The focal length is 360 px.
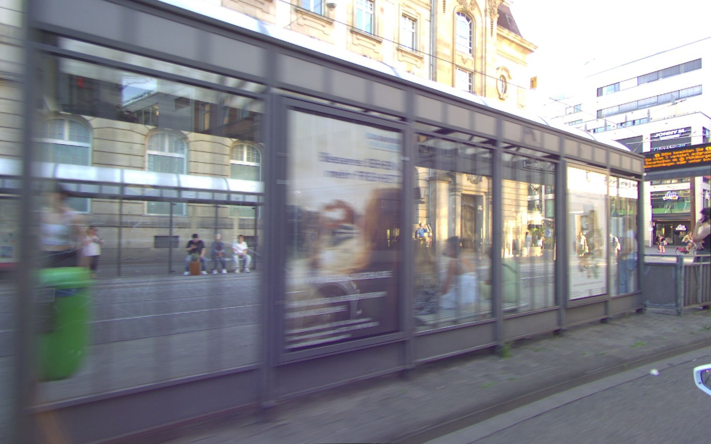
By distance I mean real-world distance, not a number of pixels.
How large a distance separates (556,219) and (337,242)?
3.27 metres

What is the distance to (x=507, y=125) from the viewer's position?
163 inches

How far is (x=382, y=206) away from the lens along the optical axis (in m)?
3.18

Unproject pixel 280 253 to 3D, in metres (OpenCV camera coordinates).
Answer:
(-0.55, 0.19, 2.55)

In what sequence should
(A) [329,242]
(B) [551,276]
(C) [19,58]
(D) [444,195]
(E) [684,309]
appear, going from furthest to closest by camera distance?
(D) [444,195], (E) [684,309], (B) [551,276], (A) [329,242], (C) [19,58]

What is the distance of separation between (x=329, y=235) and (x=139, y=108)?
2274 mm

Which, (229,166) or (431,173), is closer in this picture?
(431,173)

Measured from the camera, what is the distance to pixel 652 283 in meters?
6.13

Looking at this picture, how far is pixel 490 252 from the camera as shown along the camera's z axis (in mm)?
3901

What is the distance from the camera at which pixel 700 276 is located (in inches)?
258

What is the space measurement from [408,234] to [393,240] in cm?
17

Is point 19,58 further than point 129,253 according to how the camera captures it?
No

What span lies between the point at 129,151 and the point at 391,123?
48.7 feet

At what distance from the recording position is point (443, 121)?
3.54 m

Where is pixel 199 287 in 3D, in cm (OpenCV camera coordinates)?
(-388, 148, 891)

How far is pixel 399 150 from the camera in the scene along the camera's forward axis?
3192mm

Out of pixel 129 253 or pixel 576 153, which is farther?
pixel 129 253

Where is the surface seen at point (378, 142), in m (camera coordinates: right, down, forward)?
(0.18, -0.69, 3.17)

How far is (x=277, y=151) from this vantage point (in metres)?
2.57

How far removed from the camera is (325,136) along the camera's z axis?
9.46 feet

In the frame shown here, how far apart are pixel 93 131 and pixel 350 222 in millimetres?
1781

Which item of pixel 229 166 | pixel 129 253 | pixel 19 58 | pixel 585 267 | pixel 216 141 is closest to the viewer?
pixel 19 58

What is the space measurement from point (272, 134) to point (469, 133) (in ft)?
7.04
